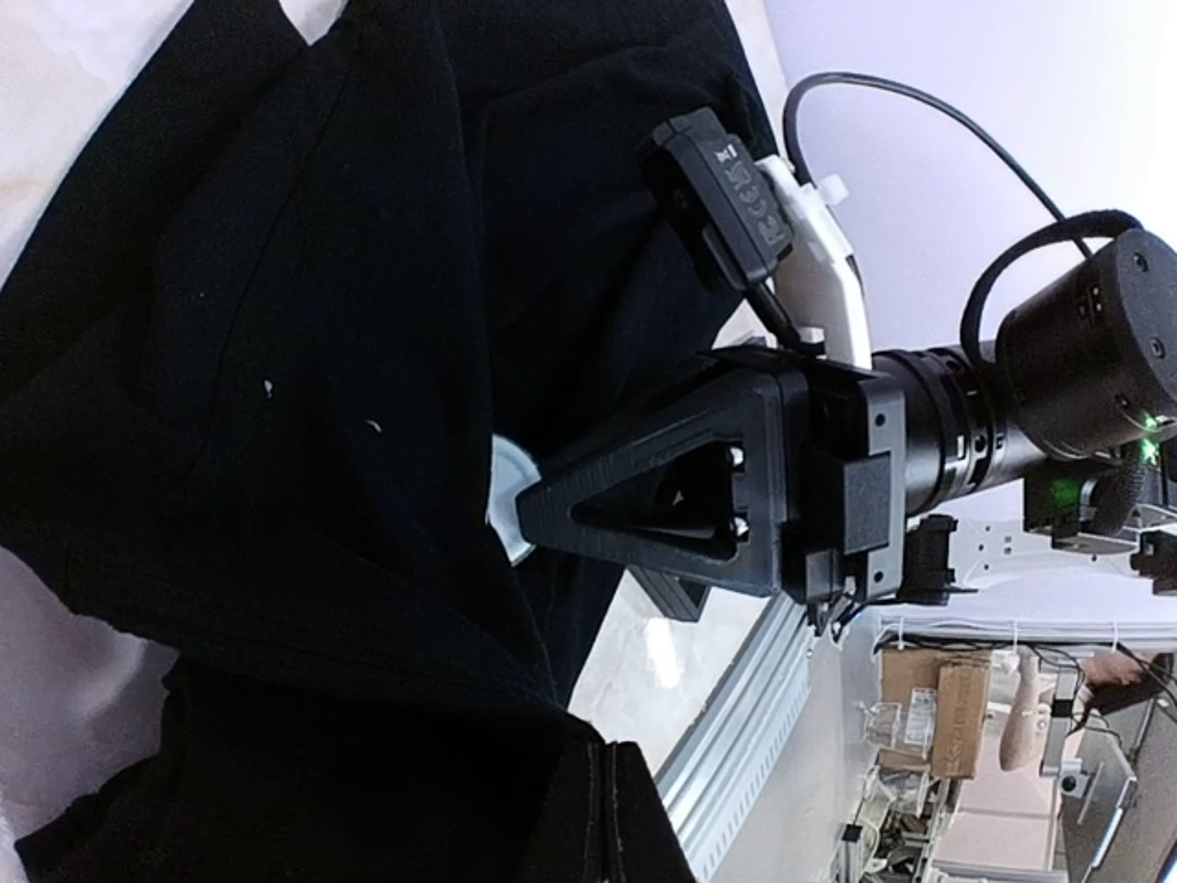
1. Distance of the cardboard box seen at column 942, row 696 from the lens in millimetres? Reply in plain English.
About 809 mm.
